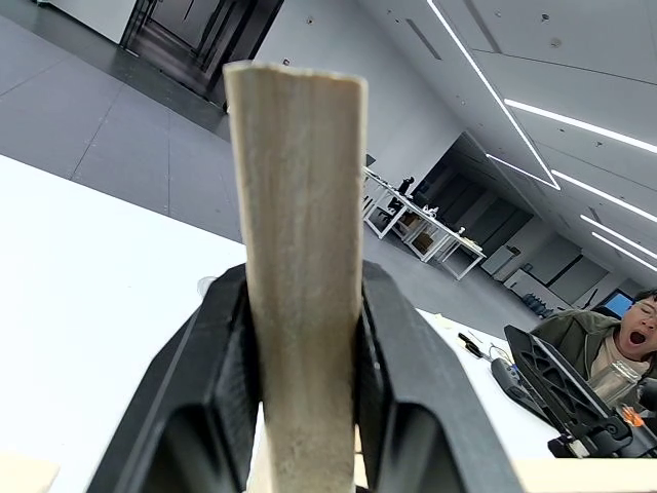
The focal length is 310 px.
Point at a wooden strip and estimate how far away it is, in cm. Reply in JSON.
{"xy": [298, 120], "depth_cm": 5.7}
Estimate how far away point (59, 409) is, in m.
0.191
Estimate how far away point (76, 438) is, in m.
0.184
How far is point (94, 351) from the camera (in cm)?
23.2
